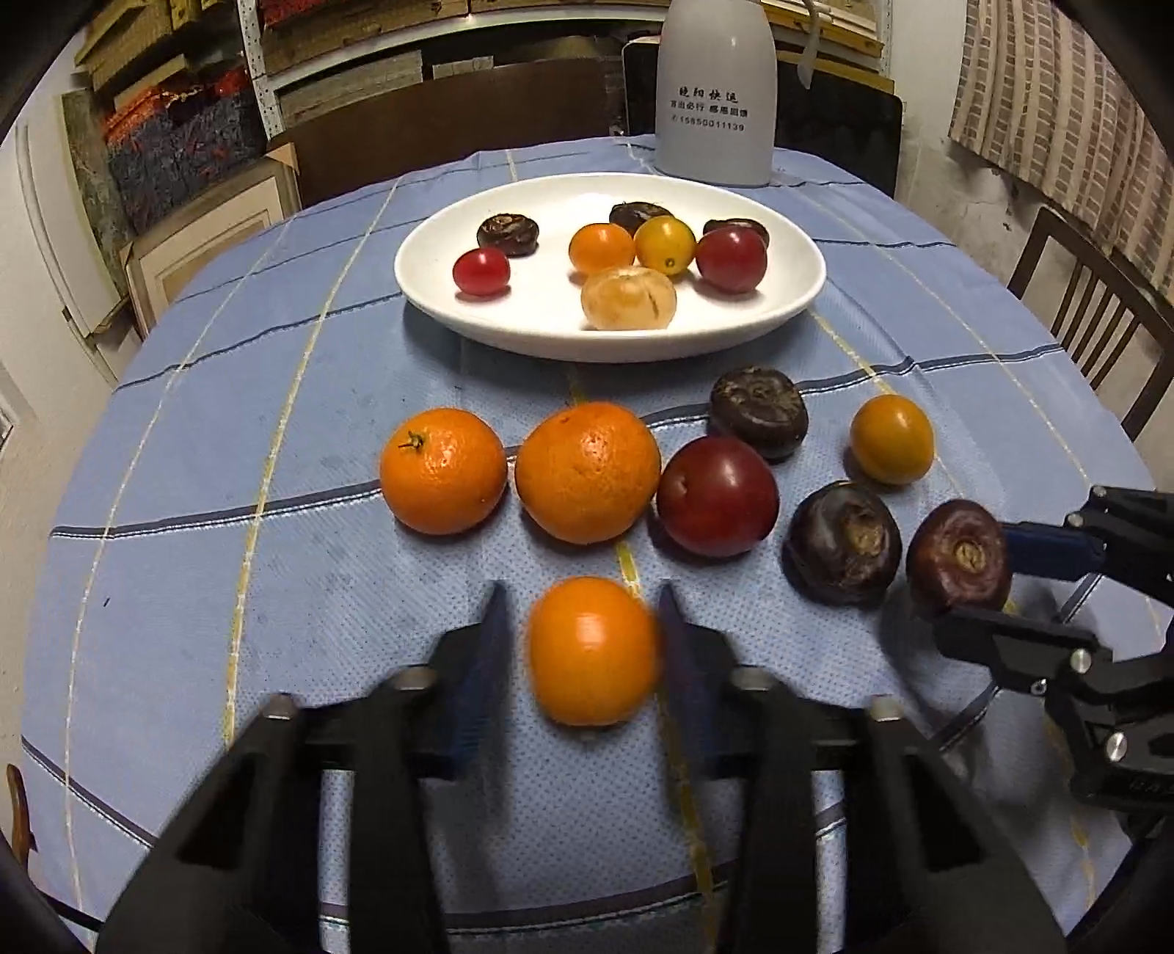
### With axes x right, y down, z forward, give the vector in centimeters that goes from the camera to the mandarin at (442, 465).
(-4.3, -0.5, 13.6)

